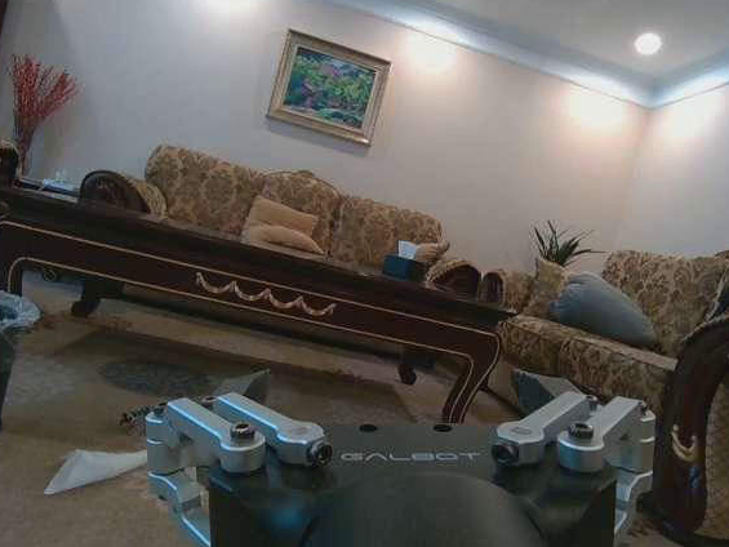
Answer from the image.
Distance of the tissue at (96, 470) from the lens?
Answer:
1.00 m.
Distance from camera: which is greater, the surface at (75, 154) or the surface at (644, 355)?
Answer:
The surface at (75, 154).
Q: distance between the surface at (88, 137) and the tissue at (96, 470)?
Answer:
3.17 m.
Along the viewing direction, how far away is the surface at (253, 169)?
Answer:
3.52 m.
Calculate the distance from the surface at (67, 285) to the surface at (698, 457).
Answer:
2.93 m.
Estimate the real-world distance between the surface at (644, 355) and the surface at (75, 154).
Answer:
3.64 m.
